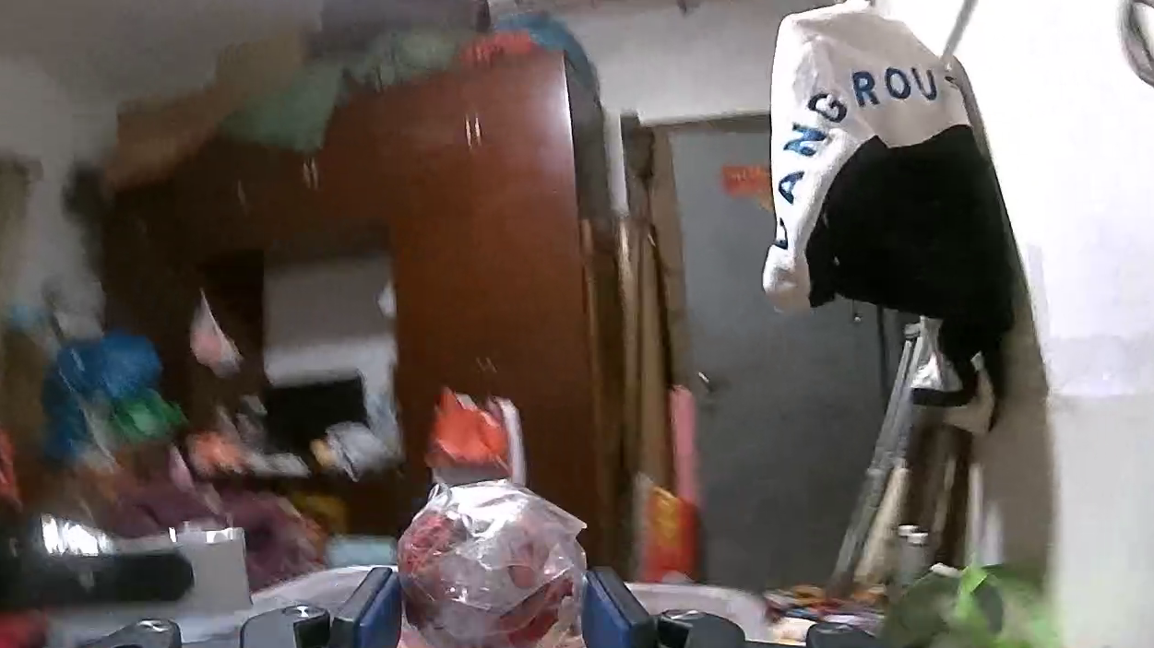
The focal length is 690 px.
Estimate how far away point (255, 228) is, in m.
2.977
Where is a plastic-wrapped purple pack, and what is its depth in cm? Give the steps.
Location: (492, 563)
Edge pixels: (412, 522), (569, 625)
Apparent span = sqrt((569 - 412)**2 + (625 - 522)**2) = 188 px
Actual span ~ 3.9 cm
Depth = focal length * actual span / apparent span = 690 * 3.9 / 188 = 14.3 cm
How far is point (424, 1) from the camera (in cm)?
269.9
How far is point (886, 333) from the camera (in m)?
2.365
